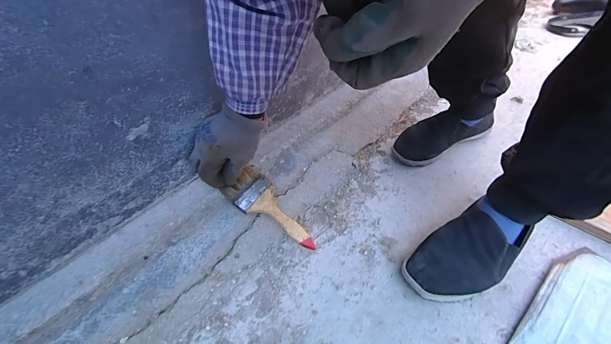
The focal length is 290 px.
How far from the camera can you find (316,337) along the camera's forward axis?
39.9cm

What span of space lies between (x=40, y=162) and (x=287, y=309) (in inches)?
14.30

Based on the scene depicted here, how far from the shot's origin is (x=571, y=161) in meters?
0.317

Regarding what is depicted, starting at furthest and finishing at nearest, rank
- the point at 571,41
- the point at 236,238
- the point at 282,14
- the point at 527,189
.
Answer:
the point at 571,41
the point at 236,238
the point at 527,189
the point at 282,14

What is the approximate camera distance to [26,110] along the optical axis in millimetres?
302

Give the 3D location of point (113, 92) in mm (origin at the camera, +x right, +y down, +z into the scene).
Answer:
(-237, -98, 358)

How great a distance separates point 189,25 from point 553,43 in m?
1.222

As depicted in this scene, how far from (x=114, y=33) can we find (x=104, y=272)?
1.003 ft

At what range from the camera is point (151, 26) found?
1.175ft

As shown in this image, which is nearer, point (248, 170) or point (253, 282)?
point (253, 282)

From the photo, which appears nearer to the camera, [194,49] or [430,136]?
[194,49]

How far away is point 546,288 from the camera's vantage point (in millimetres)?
420

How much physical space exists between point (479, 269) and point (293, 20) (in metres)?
0.410

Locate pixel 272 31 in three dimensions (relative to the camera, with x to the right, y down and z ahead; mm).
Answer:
(-37, -159, 327)

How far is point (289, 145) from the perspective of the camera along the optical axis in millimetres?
576

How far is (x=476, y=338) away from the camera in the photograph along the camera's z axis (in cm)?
38.9

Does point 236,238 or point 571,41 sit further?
point 571,41

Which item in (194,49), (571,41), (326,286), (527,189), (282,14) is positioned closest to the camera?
(282,14)

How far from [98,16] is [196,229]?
0.313m

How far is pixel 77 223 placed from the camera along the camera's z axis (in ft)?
1.272

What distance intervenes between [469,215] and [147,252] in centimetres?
48.5

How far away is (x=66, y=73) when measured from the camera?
12.43 inches

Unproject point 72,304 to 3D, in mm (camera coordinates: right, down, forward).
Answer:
(-301, 171, 373)
